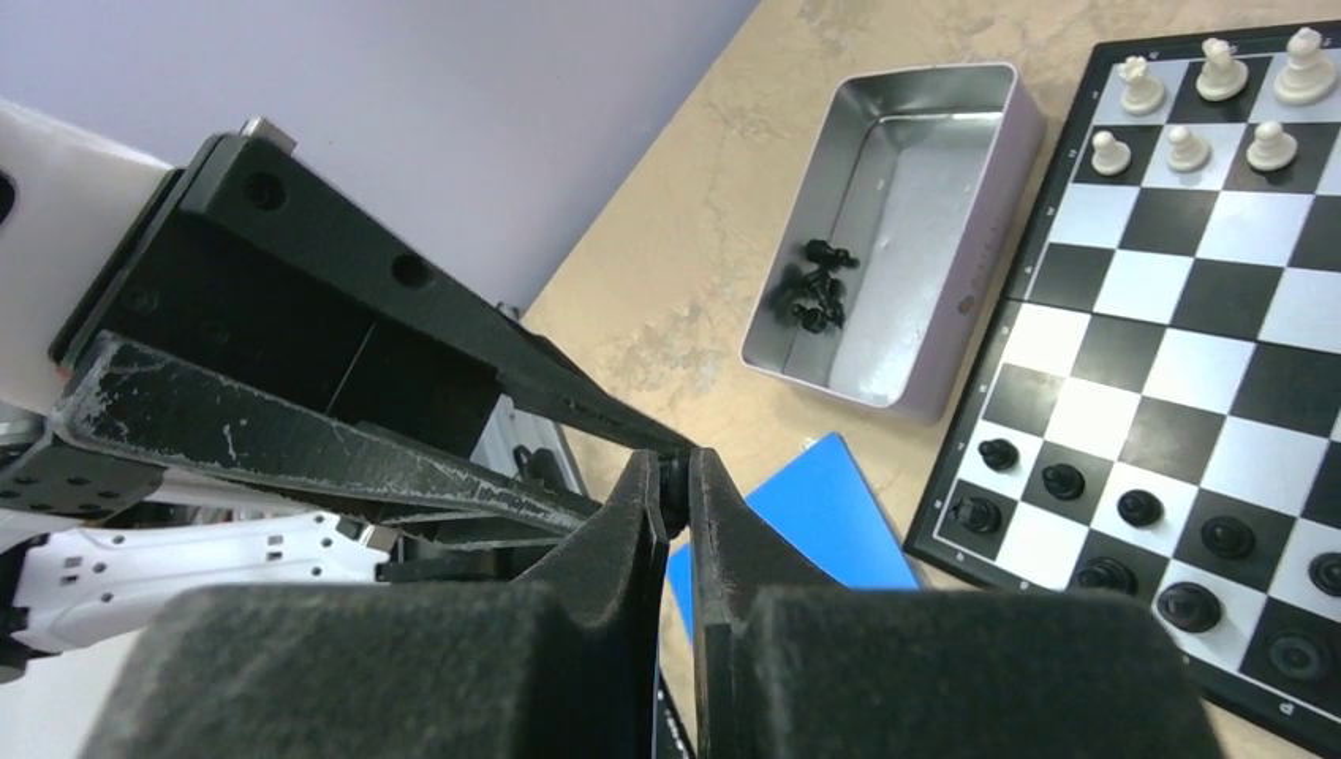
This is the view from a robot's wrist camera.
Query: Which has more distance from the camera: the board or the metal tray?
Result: metal tray
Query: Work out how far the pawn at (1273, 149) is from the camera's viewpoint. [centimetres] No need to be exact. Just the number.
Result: 28
